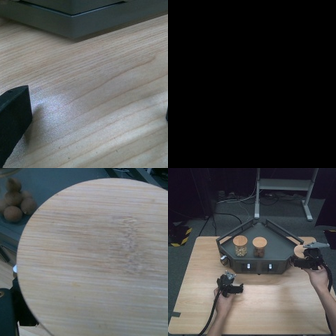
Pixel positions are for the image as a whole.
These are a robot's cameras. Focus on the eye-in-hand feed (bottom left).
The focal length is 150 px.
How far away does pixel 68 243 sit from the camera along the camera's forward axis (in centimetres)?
6.8

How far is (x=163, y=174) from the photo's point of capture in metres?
1.69

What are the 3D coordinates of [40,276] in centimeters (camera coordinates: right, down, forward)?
(-1.8, 1.0, 6.4)

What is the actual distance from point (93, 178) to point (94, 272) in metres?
0.28

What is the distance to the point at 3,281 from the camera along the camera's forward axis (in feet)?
0.99

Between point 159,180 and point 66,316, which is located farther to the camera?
point 159,180

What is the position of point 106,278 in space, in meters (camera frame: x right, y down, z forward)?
(0.009, 0.011, 0.062)

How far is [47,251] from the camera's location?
6.8 centimetres

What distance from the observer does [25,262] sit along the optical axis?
67 mm

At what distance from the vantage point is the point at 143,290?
0.194 feet

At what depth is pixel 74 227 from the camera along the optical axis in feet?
0.23

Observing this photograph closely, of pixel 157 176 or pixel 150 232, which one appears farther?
pixel 157 176

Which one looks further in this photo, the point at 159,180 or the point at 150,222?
the point at 159,180

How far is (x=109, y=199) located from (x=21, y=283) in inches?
2.20

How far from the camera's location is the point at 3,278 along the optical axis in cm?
30.6

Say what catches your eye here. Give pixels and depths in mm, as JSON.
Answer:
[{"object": "round bamboo lid", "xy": [122, 259], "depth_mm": 64}]

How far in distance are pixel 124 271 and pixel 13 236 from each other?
161 mm
